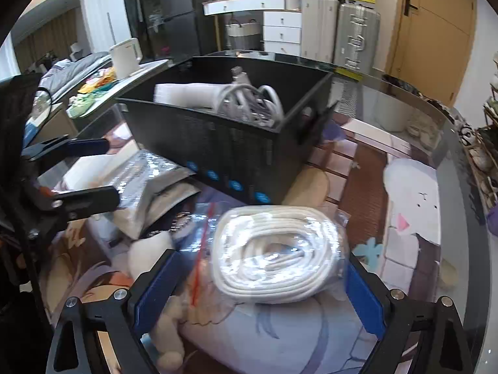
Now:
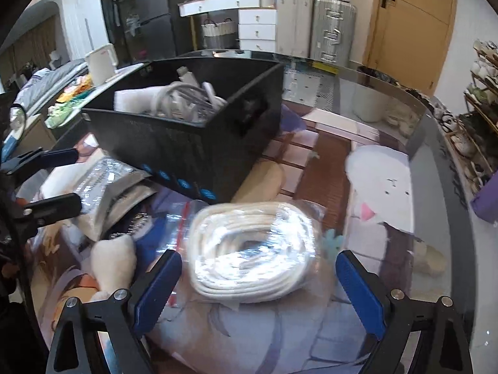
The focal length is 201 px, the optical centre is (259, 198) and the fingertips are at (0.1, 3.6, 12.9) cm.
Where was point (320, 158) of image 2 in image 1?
[360, 168]
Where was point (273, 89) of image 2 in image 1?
[323, 98]
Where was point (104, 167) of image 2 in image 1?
[143, 161]
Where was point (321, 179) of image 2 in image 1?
[361, 189]
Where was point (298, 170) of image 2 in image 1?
[341, 178]
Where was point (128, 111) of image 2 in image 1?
[178, 105]
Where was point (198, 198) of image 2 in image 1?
[248, 200]
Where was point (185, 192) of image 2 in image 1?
[234, 194]
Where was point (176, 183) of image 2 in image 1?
[225, 184]
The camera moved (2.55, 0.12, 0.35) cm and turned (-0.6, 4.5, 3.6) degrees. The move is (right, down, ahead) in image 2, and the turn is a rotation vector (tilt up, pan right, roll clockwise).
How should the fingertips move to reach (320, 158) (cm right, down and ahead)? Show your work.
Same point in image 1: (360, 168)
Lens distortion: too large to triangulate
Depth by eye ≈ 18.0 cm
Right of the camera ≈ 5.7 cm
Down from the camera ≈ -3.8 cm
Offset = (right, down, depth) - fingertips = (5.7, -3.8, 18.0) - (0.1, 3.6, 12.9) = (5.6, -7.4, 5.1) cm
Would closing now pinch that exact spot? no
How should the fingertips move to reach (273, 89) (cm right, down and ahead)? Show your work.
Same point in image 1: (323, 98)
Lens distortion: too large to triangulate
Depth by eye ≈ 14.6 cm
Right of the camera ≈ 1.1 cm
Down from the camera ≈ -8.8 cm
Offset = (right, down, depth) - fingertips = (1.1, -8.8, 14.6) - (0.1, 3.6, 12.9) = (1.0, -12.4, 1.7) cm
Would closing now pinch that exact spot? no
